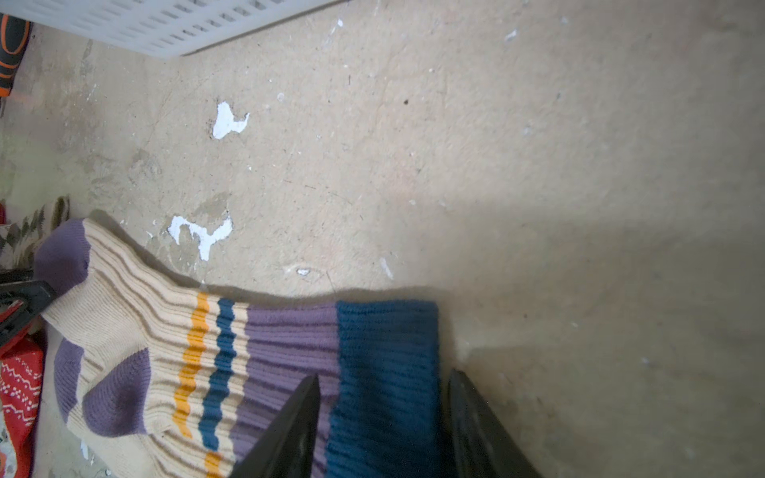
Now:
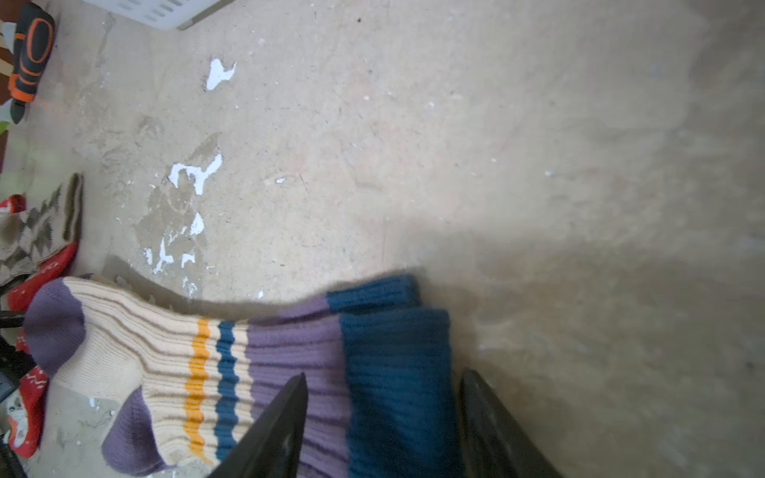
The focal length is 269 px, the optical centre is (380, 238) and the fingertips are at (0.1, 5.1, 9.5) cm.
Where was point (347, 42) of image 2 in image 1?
[390, 126]
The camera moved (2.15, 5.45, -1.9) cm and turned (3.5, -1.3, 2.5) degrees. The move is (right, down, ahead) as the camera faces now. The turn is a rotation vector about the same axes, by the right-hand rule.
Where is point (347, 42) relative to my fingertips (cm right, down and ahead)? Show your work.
In image 1: (390, 126)
Lens distortion: small
With the camera's turn undone = (390, 126) rotated by (-3.5, 1.3, -2.5) degrees = (391, 144)
Disparity in y = 144 - 42 = 102 px
Pixels from centre = 144 - 238 = -94 px
Depth = (focal length * move down - pixels from centre * move ahead) / disparity = (269 * 5.45 - (-94) * (-1.9)) / 102 = (1466.05 - 178.6) / 102 = 1287.45 / 102 = 12.6 cm
Right of the camera: about -1.5 cm
Down from the camera: about -8.6 cm
Offset = (right, down, depth) - fingertips = (-1.5, -8.6, 12.6) - (0.1, 5.1, 9.5) = (-1.6, -13.7, 3.1) cm
Would the fingertips close on that exact spot? no
